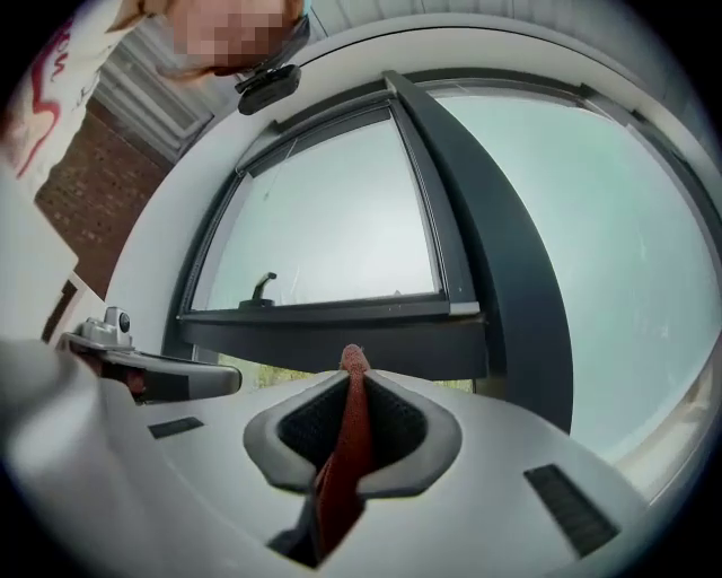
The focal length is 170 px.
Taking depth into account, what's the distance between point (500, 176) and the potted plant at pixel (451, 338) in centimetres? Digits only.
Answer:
can't see any potted plant
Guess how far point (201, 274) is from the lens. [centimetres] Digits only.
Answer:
50
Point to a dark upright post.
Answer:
(474, 247)
